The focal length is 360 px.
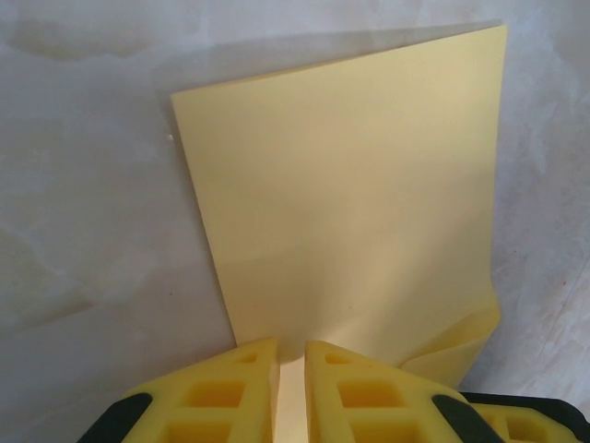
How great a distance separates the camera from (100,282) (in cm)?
6.8

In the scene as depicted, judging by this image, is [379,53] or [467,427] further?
[379,53]

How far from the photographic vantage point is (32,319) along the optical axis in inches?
2.54

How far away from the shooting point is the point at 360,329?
10.7cm

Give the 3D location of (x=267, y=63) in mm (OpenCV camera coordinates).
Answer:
(-4, -32, 72)

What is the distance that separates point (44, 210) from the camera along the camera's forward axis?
6.1cm

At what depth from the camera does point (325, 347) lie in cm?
8.4

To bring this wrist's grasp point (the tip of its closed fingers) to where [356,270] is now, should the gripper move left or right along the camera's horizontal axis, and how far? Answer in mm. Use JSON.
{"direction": "right", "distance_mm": 18}

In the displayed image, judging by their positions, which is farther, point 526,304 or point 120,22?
point 526,304

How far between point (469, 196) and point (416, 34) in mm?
54

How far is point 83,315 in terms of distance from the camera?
0.068 meters

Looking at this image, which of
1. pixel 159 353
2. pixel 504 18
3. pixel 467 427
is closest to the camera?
pixel 467 427

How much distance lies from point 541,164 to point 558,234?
40 mm

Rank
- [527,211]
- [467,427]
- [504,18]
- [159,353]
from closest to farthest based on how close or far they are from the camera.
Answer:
[467,427] → [159,353] → [504,18] → [527,211]

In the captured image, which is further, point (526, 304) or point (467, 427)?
point (526, 304)

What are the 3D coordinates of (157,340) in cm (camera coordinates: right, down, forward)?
(-2.8, 2.5, 7.7)

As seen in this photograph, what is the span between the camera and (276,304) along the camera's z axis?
0.294 ft

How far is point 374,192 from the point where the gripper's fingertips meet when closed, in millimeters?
48

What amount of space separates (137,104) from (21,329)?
0.045 m

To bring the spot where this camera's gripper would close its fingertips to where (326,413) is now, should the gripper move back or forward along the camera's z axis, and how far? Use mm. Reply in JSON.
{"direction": "back", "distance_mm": 35}

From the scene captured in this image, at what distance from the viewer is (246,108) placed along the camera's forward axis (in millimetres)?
72

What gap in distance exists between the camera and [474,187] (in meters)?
0.115

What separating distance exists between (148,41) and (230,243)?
0.041 m

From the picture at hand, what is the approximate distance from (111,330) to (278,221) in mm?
41

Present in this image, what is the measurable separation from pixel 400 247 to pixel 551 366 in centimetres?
15.1

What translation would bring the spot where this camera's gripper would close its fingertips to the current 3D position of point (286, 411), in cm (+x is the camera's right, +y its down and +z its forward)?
(-0.2, 1.9, 0.8)

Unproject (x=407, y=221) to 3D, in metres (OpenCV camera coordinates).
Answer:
(0.034, -0.001, 0.104)
